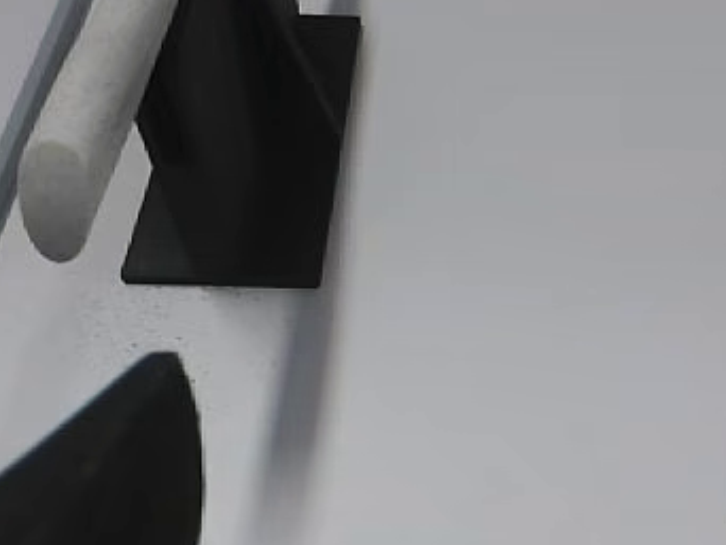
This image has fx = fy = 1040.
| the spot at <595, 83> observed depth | 454 millimetres |
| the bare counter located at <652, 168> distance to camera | 424 millimetres |
